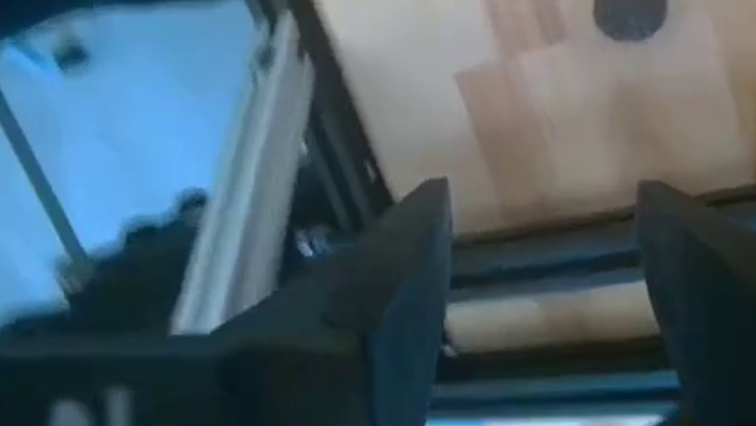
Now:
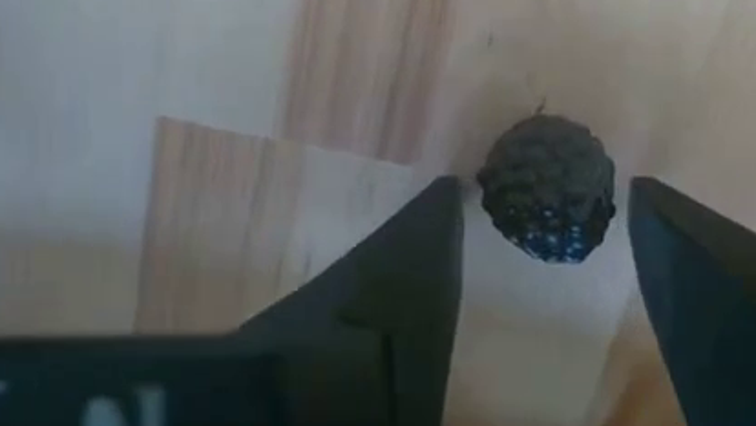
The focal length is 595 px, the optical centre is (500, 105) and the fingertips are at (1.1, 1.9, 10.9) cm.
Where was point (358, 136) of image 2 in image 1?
[534, 38]
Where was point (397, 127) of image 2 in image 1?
[548, 23]
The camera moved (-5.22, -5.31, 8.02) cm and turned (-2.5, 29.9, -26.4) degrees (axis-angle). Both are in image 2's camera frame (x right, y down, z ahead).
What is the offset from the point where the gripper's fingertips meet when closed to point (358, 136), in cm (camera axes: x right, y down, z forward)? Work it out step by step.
Match in image 1: (534, 38)
Lens distortion: small
Corrected for the turn = (534, 38) rotated by (2.5, -29.9, 26.4) degrees = (251, -48)
Disparity in y = -48 - 136 = -184 px
Pixels from centre = -48 - 105 = -153 px
Depth = (focal length · move down - pixels from centre · move ahead) / disparity = (595 · (-5.31) - (-153) · 8.02) / (-184) = (-3159.45 - (-1227.06)) / (-184) = -1932.39 / (-184) = 10.5 cm
Right of the camera = (x - centre x) · depth / focal length = (358 - 500) · 10.5 / 595 = -2.5 cm
Down from the camera = (y - centre y) · depth / focal length = (136 - 105) · 10.5 / 595 = 0.5 cm
From the fingertips = (right, down, depth) - fingertips = (-2.5, 0.5, 10.5) - (1.1, 1.9, 10.9) = (-3.6, -1.4, -0.4) cm
Would the fingertips close on that exact spot? maybe
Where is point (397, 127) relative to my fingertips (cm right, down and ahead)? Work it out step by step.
Match in image 1: (548, 23)
Lens distortion: small
Corrected for the turn = (548, 23) rotated by (2.5, -29.9, 26.4) degrees = (274, -54)
Disparity in y = -54 - 127 = -181 px
Pixels from centre = -54 - 105 = -159 px
Depth = (focal length · move down - pixels from centre · move ahead) / disparity = (595 · (-5.31) - (-159) · 8.02) / (-181) = (-3159.45 - (-1275.18)) / (-181) = -1884.27 / (-181) = 10.4 cm
Right of the camera = (x - centre x) · depth / focal length = (397 - 500) · 10.4 / 595 = -1.8 cm
Down from the camera = (y - centre y) · depth / focal length = (127 - 105) · 10.4 / 595 = 0.4 cm
From the fingertips = (right, down, depth) - fingertips = (-1.8, 0.4, 10.4) - (1.1, 1.9, 10.9) = (-2.9, -1.5, -0.5) cm
Would the fingertips close on that exact spot? maybe
